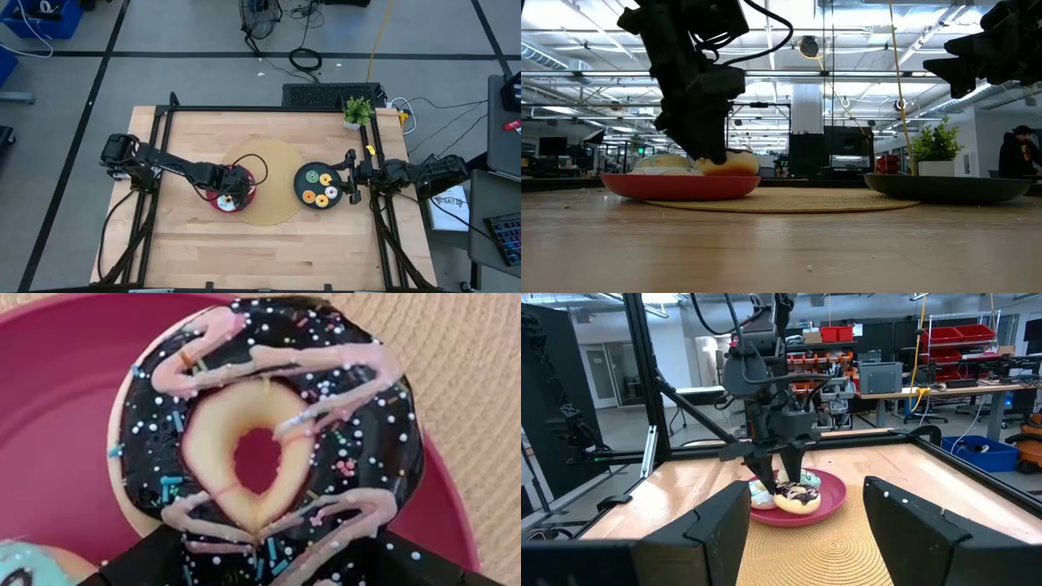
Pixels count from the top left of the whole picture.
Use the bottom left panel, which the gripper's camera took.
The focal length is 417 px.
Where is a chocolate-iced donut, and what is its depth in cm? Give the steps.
Position in the image: (274, 460)
Opposite edges: (171, 526), (404, 375)
Size in the image = √((404 - 171)² + (526 - 375)²) = 278 px
Physical size ≈ 6.1 cm
Distance = focal length × physical size / size in the image = 417 × 6.1 / 278 = 9.1 cm
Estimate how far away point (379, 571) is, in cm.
8.4
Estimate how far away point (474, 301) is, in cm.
15.7
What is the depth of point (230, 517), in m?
0.091
